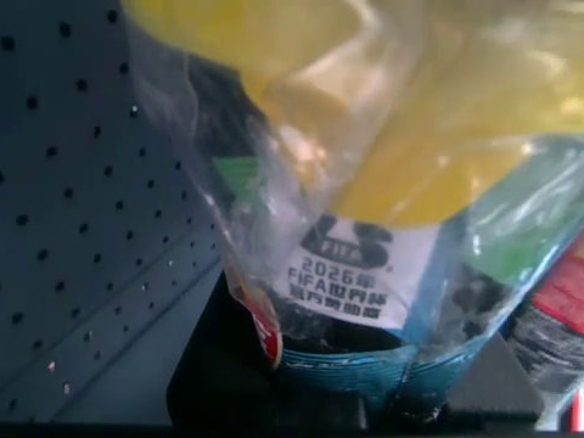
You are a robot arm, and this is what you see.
Q: In terms of distance from the camera, does the surface at (x=164, y=253) exceed the surface at (x=73, y=121)? Format: JSON
A: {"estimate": true}
Q: In terms of distance from the camera, does the surface at (x=177, y=324) exceed the surface at (x=129, y=104)? Format: JSON
A: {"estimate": true}
Q: In terms of distance from the camera, does the surface at (x=111, y=94) exceed the surface at (x=86, y=399)? Format: JSON
A: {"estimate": false}
Q: Work out how far the surface at (x=163, y=337) is from the camera's viewpoint. Report lengths in mm. Format: JSON
A: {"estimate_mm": 308}
